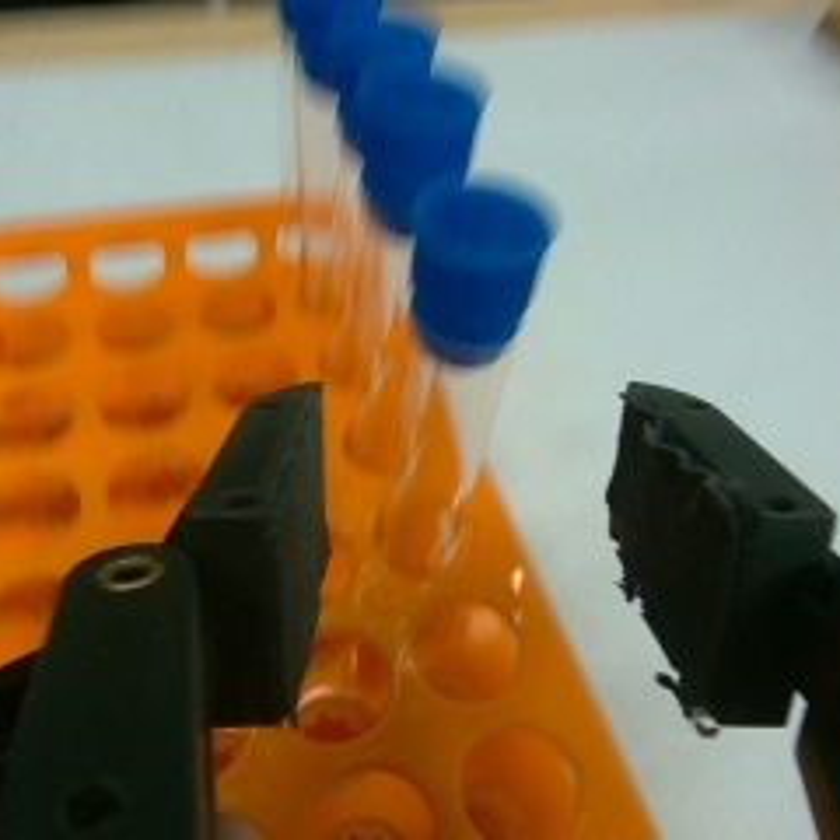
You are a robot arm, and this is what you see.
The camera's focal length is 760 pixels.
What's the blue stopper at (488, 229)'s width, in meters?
0.014 m, roughly.
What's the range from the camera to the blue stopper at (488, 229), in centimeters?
8.9 cm from the camera.
